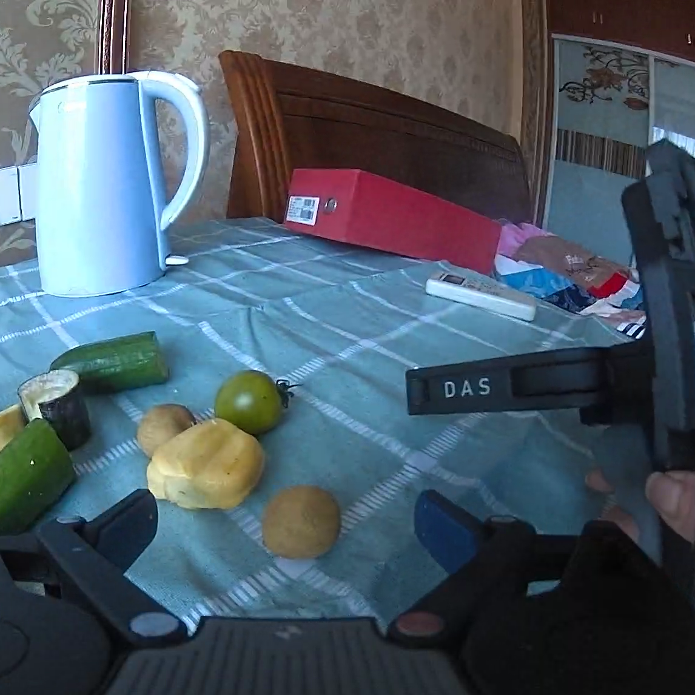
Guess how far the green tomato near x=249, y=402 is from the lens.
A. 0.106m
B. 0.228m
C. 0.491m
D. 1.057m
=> B
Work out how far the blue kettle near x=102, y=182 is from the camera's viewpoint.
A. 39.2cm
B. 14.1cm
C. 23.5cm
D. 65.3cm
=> A
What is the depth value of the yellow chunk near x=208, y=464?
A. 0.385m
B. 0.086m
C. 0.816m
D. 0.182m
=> D
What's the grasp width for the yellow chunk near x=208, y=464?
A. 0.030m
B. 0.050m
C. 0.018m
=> B
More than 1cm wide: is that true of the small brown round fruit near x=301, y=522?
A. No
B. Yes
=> B
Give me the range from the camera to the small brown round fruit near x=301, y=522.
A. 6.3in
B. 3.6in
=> A
